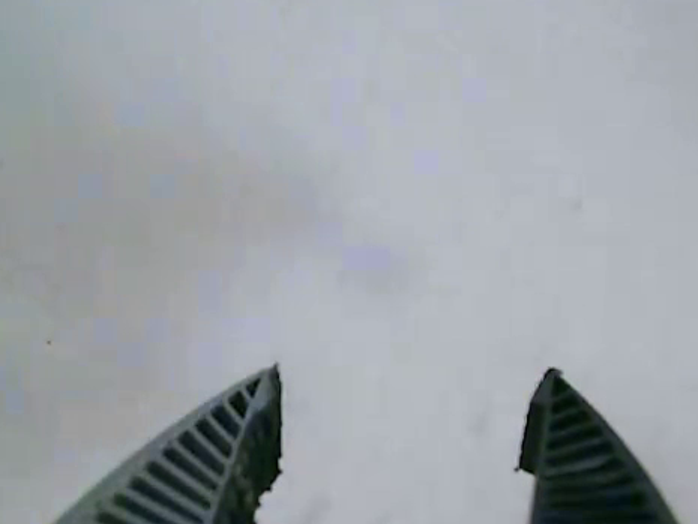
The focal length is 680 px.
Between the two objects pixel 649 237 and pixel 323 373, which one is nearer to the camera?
pixel 323 373

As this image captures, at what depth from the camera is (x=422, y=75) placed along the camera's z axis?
0.734 feet

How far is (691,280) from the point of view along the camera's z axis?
0.23 metres

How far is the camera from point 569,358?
21.1 cm

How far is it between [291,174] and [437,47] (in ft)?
0.23

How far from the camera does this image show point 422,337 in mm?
200

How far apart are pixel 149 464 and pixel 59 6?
0.15 meters

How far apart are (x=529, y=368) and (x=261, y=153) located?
10.3 cm

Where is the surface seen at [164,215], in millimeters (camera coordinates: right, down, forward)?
(-52, -13, 188)

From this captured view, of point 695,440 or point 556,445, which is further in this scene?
point 695,440

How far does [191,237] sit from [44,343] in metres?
0.05

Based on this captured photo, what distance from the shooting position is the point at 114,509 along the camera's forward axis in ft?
0.29

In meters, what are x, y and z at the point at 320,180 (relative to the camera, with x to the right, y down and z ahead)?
(-0.009, -0.024, 0.204)

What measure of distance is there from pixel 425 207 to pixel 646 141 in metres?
0.09

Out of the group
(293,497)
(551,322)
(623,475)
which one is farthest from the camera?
(551,322)

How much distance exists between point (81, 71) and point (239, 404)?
0.13 meters

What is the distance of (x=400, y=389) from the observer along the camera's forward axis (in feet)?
0.64

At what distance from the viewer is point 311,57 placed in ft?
0.70

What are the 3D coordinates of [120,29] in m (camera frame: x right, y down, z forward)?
(-0.067, -0.068, 0.199)

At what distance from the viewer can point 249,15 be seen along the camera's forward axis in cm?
21.1

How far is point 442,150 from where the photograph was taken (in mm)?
218

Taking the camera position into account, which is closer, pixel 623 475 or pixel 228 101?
pixel 623 475

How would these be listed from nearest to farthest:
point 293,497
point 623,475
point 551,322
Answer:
point 623,475 < point 293,497 < point 551,322
